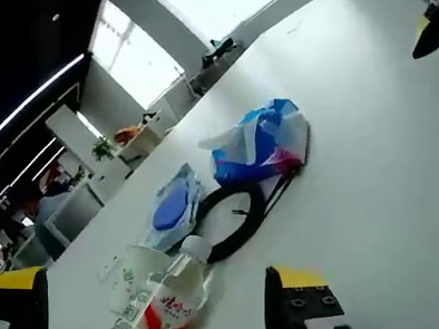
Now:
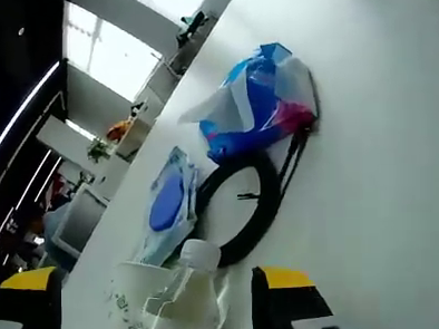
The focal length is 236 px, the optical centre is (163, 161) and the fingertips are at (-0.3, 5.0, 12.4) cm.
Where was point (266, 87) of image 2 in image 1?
[270, 135]
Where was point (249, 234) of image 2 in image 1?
[233, 241]
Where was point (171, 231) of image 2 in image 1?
[172, 231]
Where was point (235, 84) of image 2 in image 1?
[248, 126]
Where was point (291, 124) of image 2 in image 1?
[282, 166]
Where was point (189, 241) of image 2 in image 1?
[191, 236]
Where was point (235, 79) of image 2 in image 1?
[249, 122]
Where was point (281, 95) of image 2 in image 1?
[279, 143]
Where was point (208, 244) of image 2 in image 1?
[204, 241]
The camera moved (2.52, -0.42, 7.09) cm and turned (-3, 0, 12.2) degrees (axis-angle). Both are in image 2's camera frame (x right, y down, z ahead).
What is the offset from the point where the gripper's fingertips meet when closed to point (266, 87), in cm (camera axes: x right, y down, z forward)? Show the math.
Same point in image 1: (270, 135)
Lens distortion: too large to triangulate
Estimated depth ≈ 20.8 cm
Right of the camera ≈ 10.2 cm
Down from the camera ≈ -7.2 cm
Offset = (right, down, depth) − fingertips = (10.2, -7.2, 20.8) − (-0.3, 5.0, 12.4) = (10.5, -12.2, 8.4) cm
Between the fingers? no
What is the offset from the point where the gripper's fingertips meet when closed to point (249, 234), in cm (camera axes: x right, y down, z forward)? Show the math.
Same point in image 1: (233, 241)
Lens distortion: significant, but it mostly cancels in the depth
With the camera's turn undone = (233, 241) rotated by (3, 0, -12.2) degrees = (246, 211)
Disparity in y = 211 − 234 = -23 px
Pixels from centre = 211 − 161 = 50 px
Depth = (focal length × move down − pixels from centre × move ahead) ÷ disparity = (236 × (-0.42) − 50 × 7.09) ÷ (-23) = (-99.12 − 354.5) ÷ (-23) = -453.62 ÷ (-23) = 19.7 cm
Right of the camera ≈ 7.8 cm
Down from the camera ≈ 6.7 cm
Offset = (right, down, depth) − fingertips = (7.8, 6.7, 19.7) − (-0.3, 5.0, 12.4) = (8.1, 1.7, 7.3) cm
Between the fingers? no
